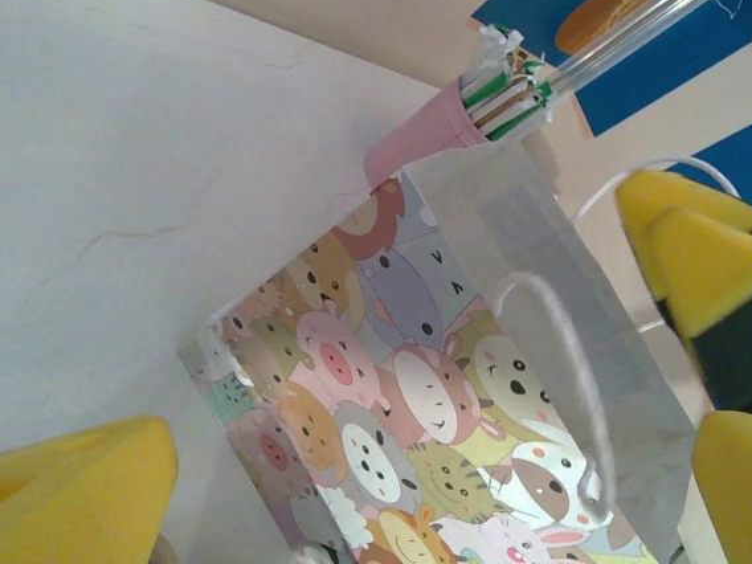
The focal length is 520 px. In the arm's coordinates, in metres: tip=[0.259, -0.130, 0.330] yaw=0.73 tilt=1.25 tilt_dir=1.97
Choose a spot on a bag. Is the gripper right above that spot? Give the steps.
Bag: at (407, 425)
Where the gripper would land: below the image
Gap right in the image ≈ 0.110 m
Gap up in the image ≈ 0.061 m
Image right, in the arm's axes = (cos(yaw), sin(yaw)) = (cos(0.73), sin(0.73)) = (0.745, 0.667)
Image up, in the arm's axes = (-sin(yaw), cos(yaw)) = (-0.667, 0.745)
Move = gap right × image right + gap up × image up = 0.110 × (0.745, 0.667) + 0.061 × (-0.667, 0.745) = (0.041, 0.119) m
Goal = tip + move = (0.259, -0.130) + (0.041, 0.119) = (0.300, -0.011) m
Length of the move = √(0.041² + 0.119²) = 0.126 m
Lined up (within 0.02 m)? 0.126 ≥ 0.02, so no
